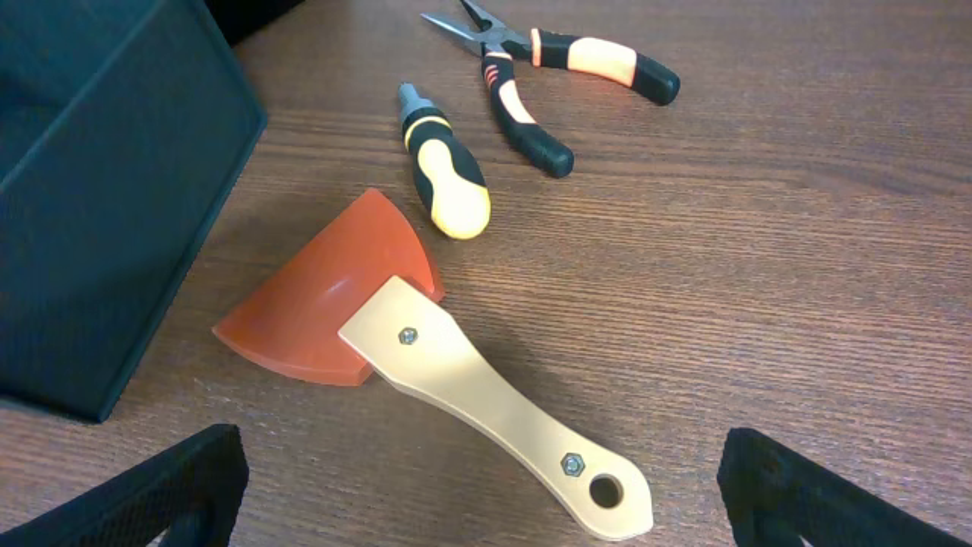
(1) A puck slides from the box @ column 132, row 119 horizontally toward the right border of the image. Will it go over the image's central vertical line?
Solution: yes
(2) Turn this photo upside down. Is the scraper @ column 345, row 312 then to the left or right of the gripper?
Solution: right
